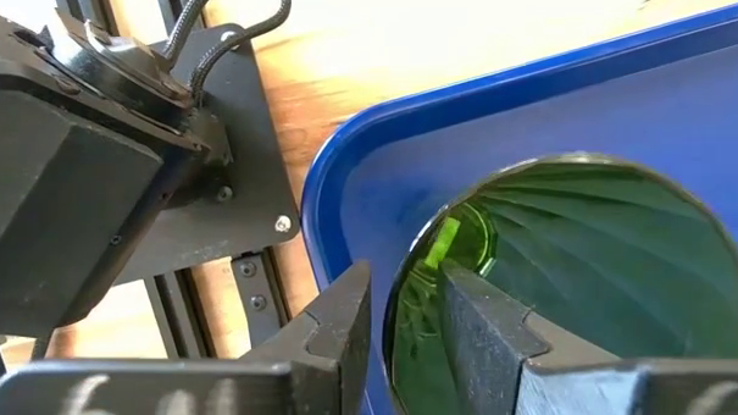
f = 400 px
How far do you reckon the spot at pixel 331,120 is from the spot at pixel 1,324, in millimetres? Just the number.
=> 190
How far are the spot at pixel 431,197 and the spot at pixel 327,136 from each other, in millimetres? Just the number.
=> 77
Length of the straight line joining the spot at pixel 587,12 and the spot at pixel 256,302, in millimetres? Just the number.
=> 275
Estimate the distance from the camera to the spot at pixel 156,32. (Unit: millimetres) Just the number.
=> 241
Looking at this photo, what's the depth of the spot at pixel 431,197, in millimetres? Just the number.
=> 255
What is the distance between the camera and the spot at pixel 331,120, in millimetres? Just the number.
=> 253
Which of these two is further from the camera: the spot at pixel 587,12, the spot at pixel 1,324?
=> spot at pixel 587,12
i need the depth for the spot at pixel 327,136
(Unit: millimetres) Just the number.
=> 253
